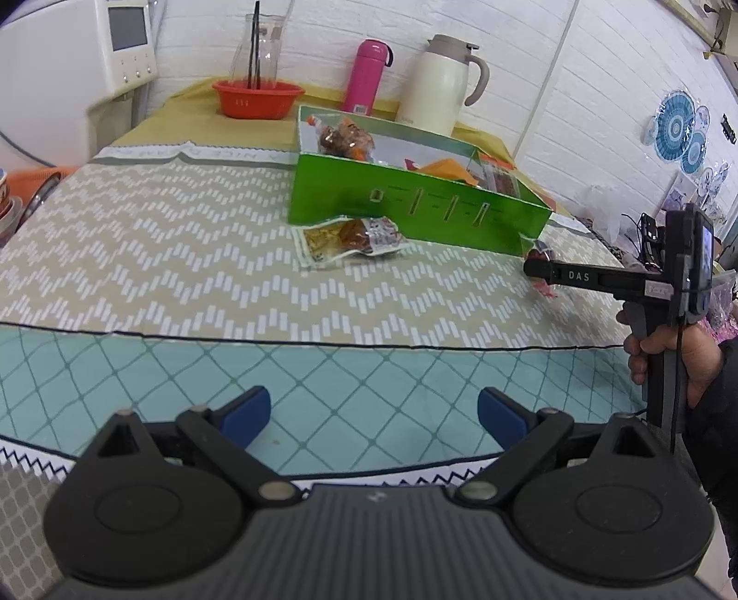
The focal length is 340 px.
<question>Using depth, how far is point 361,93 from the green box at 415,213? Tell me briefly.</question>
<answer>Close to 471 mm.</answer>
<question>Which would the camera see as farther away: the orange bowl at 258,97 or the green box at 415,213? Tell me briefly.</question>
<answer>I think the orange bowl.</answer>
<question>How far is the orange bowl at 258,97 to the round dark-red snack at 540,254? Tell me briefly.</question>
<answer>Looks like 515 mm.</answer>
<question>Is distance camera to the round dark-red snack at 540,254 smaller than 200 mm? Return a boolean.</question>
<answer>False</answer>
<question>which is nearer, point 487,311 or point 361,93
Tell me briefly.</question>
<answer>Point 487,311 is nearer the lens.</answer>
<question>I want the depth gap: how far behind point 500,351 is point 179,133? Tell me briefly.</question>
<answer>Point 179,133 is farther by 163 mm.</answer>
<question>Calculate the distance from point 487,311 to point 500,351. Tell me briefly.</question>
<answer>Somewhere around 45 mm.</answer>
